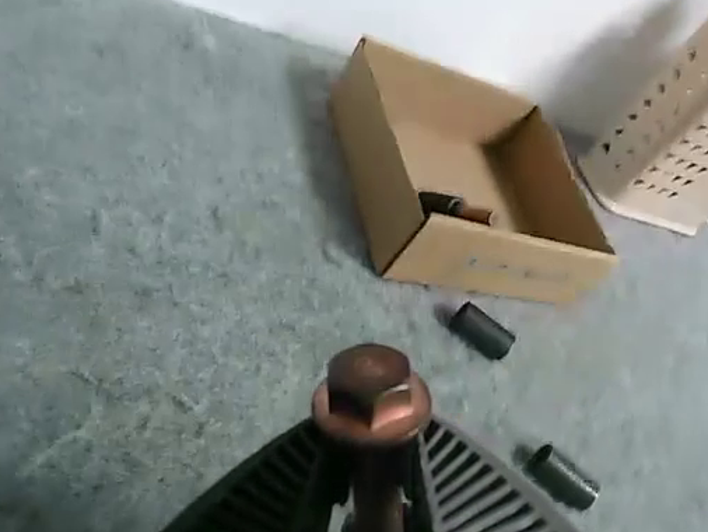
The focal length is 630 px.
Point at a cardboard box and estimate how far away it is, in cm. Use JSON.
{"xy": [421, 126], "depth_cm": 53.4}
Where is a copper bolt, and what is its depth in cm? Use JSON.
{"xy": [372, 403], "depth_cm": 11.5}
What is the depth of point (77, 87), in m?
0.350
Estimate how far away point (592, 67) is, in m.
0.621
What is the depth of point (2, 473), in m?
0.225
